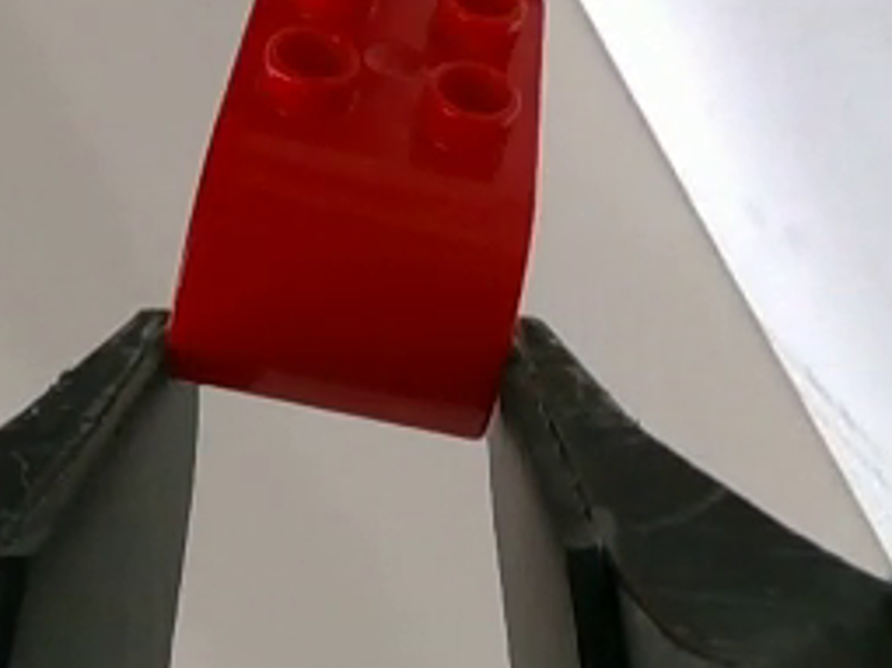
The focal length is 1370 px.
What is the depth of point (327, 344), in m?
0.13
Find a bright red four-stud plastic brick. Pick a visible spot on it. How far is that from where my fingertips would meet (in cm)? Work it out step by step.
Where the fingertips would meet: pixel (337, 343), depth ≈ 14.9 cm
Bright red four-stud plastic brick: pixel (355, 215), depth ≈ 12.6 cm
Ahead = object depth - fingertip depth = 12.6 - 14.9 = -2.3 cm
Right of the fingertips ≈ 0.3 cm
Down from the fingertips ≈ -1.4 cm
Distance = √(ahead² + right² + down²) = √((-2.3)² + 0.3² + (-1.4)²) = 2.7 cm
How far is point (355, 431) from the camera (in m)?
0.56
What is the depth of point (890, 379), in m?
0.53
